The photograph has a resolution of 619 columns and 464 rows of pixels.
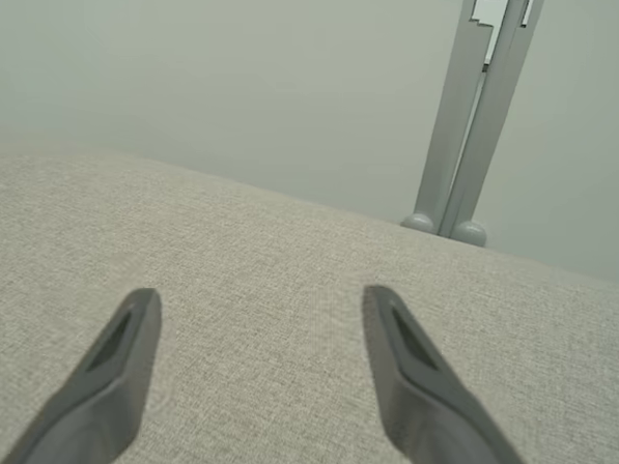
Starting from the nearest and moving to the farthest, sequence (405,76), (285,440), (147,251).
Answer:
(285,440) < (147,251) < (405,76)

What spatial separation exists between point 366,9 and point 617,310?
392mm

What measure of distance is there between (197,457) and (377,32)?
1.618 ft

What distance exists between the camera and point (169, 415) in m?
0.183

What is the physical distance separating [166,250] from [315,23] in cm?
38.7

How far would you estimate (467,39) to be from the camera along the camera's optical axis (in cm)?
53.7

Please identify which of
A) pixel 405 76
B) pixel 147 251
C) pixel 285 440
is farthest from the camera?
pixel 405 76

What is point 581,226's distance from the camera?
22.97 inches

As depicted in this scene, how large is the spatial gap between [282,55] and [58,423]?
0.577m

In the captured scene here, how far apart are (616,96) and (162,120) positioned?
513 mm

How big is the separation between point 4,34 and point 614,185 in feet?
2.632

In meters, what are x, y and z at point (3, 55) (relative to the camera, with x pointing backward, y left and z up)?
(-0.727, 0.457, 0.267)

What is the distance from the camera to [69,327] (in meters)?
0.216

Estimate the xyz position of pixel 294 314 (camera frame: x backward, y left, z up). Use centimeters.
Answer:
(-24.5, 0.7, -4.0)

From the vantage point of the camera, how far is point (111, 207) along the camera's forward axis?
31.6 cm

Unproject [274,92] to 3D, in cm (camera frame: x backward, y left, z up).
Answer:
(-62.1, 4.3, 16.6)

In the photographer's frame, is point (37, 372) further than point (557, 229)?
No

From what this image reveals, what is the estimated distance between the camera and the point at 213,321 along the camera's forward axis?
23.1 centimetres

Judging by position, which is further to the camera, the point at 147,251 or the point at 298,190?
the point at 298,190

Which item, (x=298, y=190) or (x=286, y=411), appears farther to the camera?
(x=298, y=190)

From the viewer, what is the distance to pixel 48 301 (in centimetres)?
22.8

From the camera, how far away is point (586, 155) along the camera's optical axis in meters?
0.552

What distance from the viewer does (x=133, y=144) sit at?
72.1cm
